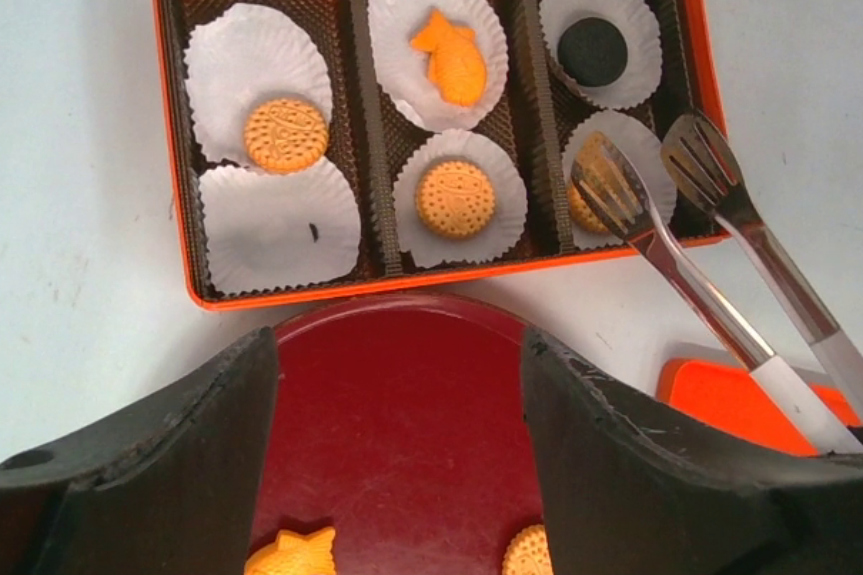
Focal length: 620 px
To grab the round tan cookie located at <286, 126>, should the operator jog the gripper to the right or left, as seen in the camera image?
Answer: left
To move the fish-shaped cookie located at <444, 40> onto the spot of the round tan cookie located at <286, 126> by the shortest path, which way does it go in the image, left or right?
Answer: left
